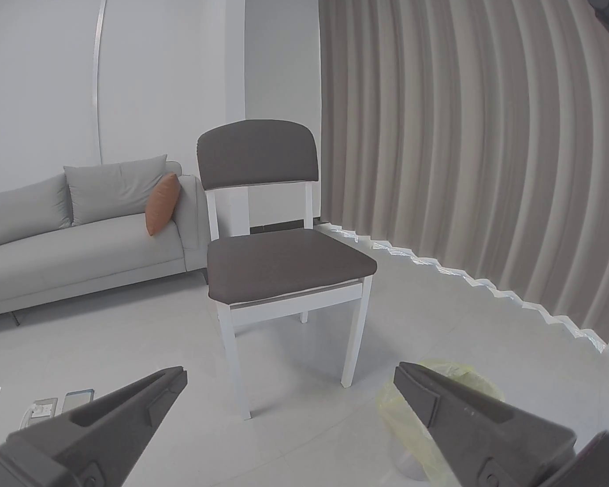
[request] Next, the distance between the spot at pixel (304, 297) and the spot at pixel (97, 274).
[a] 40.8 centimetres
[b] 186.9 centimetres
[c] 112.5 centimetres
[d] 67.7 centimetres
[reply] c
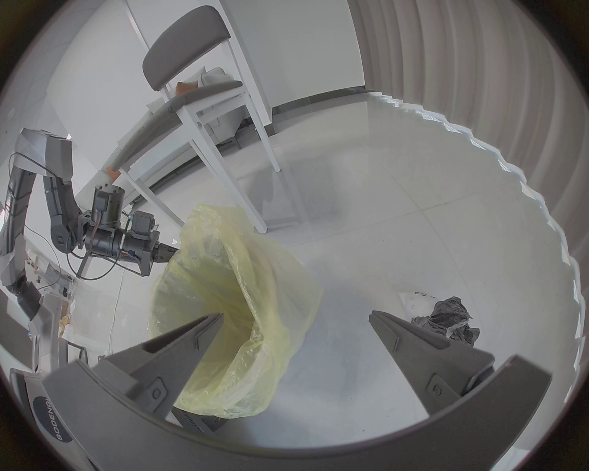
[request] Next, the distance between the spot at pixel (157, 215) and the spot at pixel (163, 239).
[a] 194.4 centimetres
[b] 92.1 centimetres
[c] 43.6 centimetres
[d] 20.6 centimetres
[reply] c
